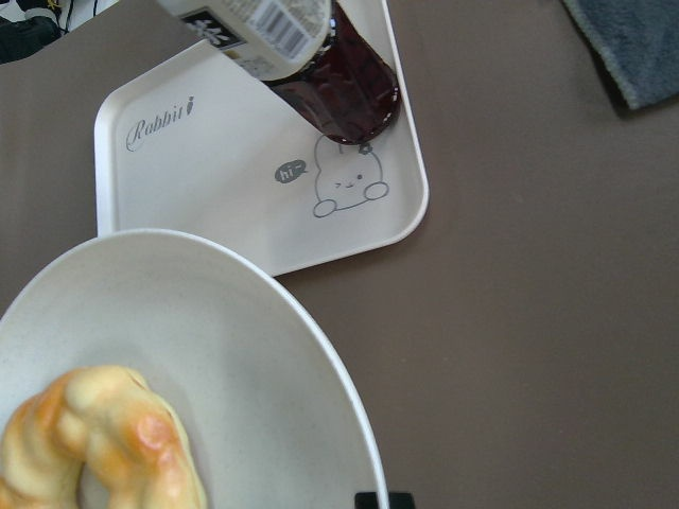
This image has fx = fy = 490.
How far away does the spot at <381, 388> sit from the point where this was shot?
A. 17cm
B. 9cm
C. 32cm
C
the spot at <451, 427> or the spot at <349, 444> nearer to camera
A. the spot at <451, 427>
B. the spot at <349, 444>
B
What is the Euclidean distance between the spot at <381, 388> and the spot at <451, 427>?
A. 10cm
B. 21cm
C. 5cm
C
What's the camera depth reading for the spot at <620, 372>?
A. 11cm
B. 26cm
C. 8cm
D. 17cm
B
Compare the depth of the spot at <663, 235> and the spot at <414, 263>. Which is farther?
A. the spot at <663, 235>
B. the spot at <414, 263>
B
